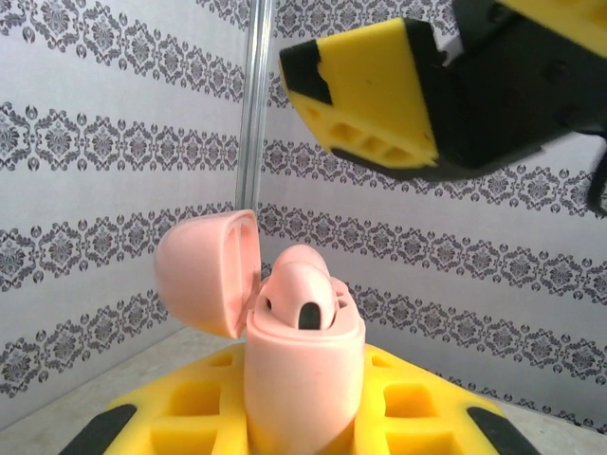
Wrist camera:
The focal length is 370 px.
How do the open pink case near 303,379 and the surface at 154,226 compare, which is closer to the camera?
The nearer one is the open pink case near 303,379.

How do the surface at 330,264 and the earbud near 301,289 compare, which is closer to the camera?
The nearer one is the earbud near 301,289.

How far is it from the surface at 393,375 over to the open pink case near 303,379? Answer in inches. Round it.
The distance is about 1 in.

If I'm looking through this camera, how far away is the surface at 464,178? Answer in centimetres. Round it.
Close to 15 cm.

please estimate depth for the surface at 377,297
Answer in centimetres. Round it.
74 cm from the camera.

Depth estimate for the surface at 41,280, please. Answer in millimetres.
447 mm or so.

